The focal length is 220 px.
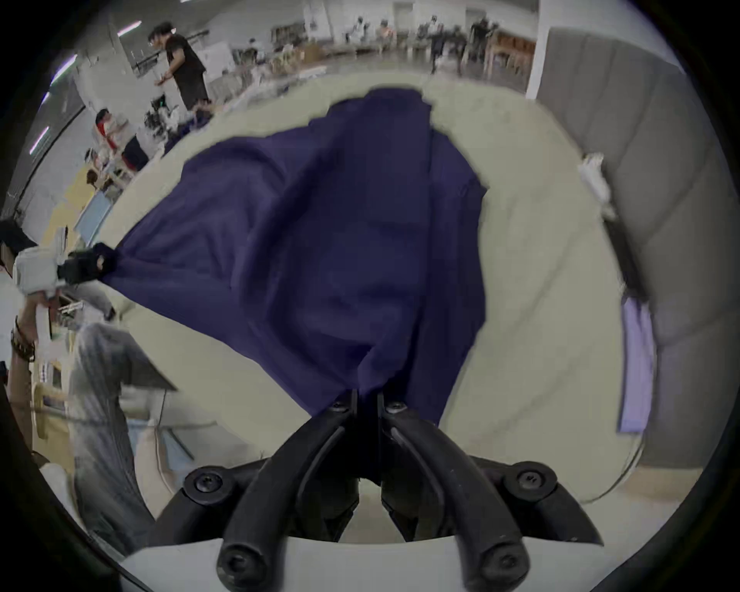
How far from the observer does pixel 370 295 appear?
17.6 cm

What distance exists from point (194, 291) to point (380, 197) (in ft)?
0.760

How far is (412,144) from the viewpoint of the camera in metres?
0.228

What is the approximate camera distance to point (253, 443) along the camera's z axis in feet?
0.528

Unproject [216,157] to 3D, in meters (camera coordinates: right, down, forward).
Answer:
(-0.283, -0.258, 0.285)

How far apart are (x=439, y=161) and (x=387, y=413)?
26.0 cm

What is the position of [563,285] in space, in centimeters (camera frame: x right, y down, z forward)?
(20.1, -1.2, 16.9)

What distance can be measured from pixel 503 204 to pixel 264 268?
27.4 centimetres

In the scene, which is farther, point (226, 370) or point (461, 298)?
point (226, 370)

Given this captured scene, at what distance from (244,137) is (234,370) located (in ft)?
1.250

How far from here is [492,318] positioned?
16.7 centimetres

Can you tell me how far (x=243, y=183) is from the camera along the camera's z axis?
24.6 cm

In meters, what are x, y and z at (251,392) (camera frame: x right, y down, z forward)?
(-0.115, 0.092, 0.180)

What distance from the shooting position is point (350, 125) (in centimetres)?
24.0

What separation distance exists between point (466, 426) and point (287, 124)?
594 mm

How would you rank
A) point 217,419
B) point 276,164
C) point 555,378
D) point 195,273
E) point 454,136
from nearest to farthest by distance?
point 555,378 < point 217,419 < point 195,273 < point 276,164 < point 454,136

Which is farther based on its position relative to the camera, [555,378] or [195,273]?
[195,273]

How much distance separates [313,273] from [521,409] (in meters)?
0.211

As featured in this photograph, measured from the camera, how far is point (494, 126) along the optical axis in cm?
30.9

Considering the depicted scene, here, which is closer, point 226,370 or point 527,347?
point 527,347

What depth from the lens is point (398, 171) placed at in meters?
0.215

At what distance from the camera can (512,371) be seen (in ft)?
0.483

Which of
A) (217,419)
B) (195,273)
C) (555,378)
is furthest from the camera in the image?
(195,273)
